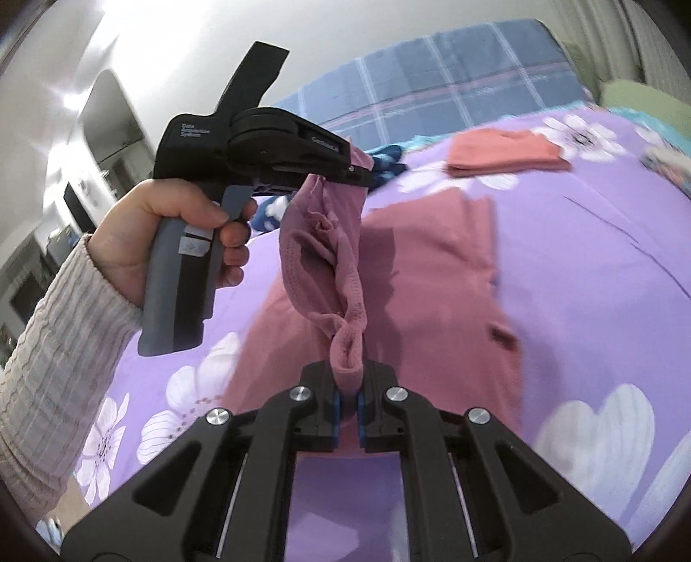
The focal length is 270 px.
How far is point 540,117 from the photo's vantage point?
460 mm

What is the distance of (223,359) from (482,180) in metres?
0.387

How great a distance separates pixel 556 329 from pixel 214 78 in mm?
1826

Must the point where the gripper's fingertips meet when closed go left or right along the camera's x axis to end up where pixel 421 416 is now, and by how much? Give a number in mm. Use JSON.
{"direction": "right", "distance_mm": 21}

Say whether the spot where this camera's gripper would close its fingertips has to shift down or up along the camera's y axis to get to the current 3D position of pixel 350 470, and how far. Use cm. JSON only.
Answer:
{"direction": "down", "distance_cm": 8.6}

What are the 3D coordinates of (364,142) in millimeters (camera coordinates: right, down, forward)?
(66, -481, 885)

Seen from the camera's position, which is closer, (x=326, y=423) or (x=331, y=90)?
(x=326, y=423)

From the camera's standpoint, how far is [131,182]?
2.886m

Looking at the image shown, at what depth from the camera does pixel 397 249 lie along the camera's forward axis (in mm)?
274

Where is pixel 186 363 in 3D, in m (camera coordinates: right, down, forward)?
(-0.214, 0.120, 0.296)

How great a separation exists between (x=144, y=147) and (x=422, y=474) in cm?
467.8

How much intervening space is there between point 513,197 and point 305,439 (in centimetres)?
29.9

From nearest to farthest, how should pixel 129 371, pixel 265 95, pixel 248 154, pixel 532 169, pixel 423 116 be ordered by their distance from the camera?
pixel 248 154 → pixel 532 169 → pixel 129 371 → pixel 423 116 → pixel 265 95

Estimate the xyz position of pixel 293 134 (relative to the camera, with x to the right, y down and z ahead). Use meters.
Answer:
(-0.029, -0.077, 0.130)

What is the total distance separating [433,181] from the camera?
35.3 centimetres

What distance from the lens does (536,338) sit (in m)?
0.138

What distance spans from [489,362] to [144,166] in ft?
15.248

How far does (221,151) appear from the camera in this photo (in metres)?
0.116

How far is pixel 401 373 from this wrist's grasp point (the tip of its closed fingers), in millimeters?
66

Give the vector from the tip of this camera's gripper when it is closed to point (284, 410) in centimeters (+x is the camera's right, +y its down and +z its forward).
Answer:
(-2.0, 0.4, -5.9)

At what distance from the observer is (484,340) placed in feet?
0.524

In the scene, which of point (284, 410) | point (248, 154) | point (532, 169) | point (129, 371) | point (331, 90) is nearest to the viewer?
point (284, 410)

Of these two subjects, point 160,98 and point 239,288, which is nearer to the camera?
point 239,288

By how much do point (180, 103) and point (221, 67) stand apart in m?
0.430

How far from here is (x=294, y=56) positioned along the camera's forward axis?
974 millimetres

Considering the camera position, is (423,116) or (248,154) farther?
(423,116)

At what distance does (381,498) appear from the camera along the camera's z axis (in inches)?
4.42
